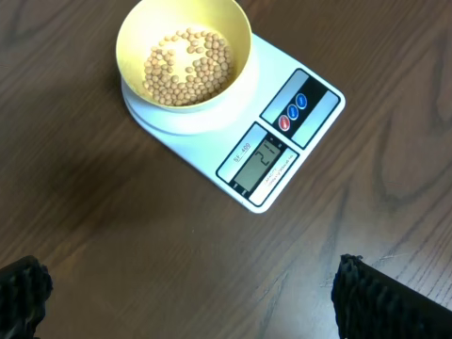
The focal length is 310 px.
Query: What's the approach distance from the fingertips to the white scale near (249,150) in mm? Leave out the unit.
Result: 209
Query: depth of the yellow scoop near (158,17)
Report lengths in mm. Leave out the unit.
Result: 293
Query: How far does the yellow scoop sit to either side of the jaws in mm? Leave out the unit. Positive means right.
Result: -33
Query: In the wrist camera's image, what's the vertical gap between the yellow scoop and the gripper's pointing direction in mm? Leave out the unit. Positive means down.
Result: -75
Query: What side-to-side motion aligns the claw with the white scale in mm? Leave out the unit. Positive means right.
Result: 55
